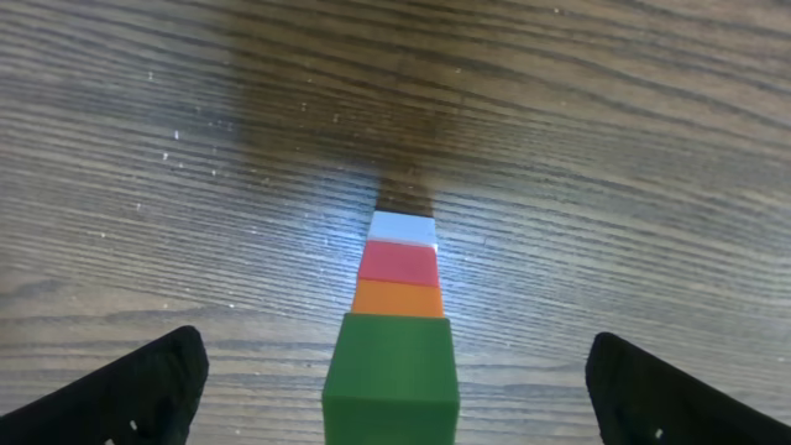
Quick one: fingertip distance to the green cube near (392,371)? 1.0 cm
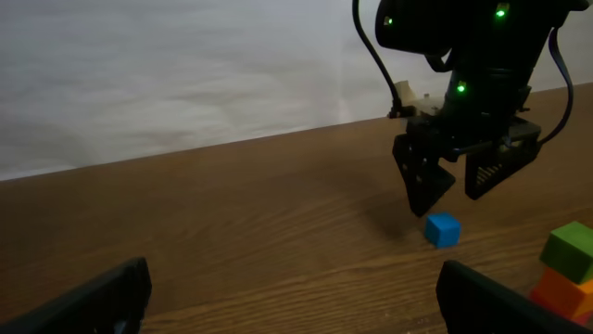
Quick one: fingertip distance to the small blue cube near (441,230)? 28.3 cm
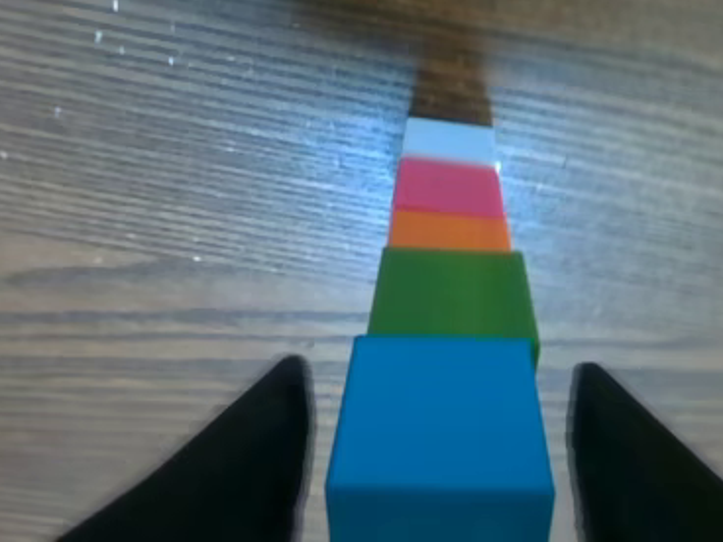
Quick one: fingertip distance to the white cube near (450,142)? 8.6 cm
